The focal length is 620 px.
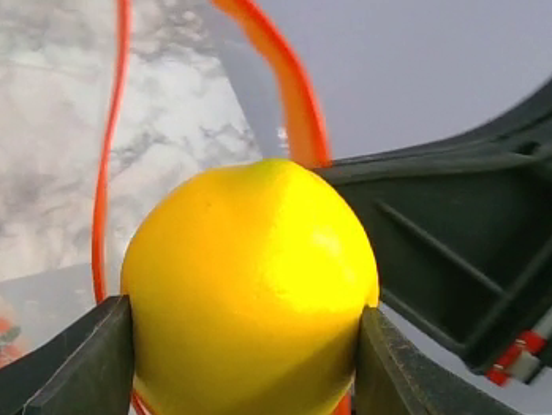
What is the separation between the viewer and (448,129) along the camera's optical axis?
2.202 ft

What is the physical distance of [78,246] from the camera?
46.8cm

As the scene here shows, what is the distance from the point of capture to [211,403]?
13.0 centimetres

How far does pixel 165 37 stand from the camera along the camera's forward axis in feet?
2.093

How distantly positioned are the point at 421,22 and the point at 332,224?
56.3 centimetres

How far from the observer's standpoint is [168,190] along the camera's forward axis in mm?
573

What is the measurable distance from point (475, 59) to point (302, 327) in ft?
1.879

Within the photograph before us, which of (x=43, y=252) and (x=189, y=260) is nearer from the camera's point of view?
(x=189, y=260)

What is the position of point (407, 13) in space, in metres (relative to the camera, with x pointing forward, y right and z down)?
(0.649, 0.135, -0.198)

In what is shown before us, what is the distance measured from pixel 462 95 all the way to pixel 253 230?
0.573 meters

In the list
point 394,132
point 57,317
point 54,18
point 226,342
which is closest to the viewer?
point 226,342

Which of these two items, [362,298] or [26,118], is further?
[26,118]

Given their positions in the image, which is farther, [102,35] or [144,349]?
[102,35]

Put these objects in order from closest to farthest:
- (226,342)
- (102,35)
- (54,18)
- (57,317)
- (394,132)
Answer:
(226,342)
(57,317)
(54,18)
(102,35)
(394,132)

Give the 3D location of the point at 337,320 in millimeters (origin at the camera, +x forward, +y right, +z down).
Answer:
(131, 13, 24)

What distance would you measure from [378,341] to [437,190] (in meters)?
0.083

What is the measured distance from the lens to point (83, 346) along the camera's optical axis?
111 mm

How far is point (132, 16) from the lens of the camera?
604 millimetres

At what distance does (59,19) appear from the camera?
523 mm

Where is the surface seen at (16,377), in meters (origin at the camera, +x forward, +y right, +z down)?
(0.094, -0.040, 0.026)

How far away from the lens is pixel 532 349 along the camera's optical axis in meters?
0.183

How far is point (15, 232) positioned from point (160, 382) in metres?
0.332
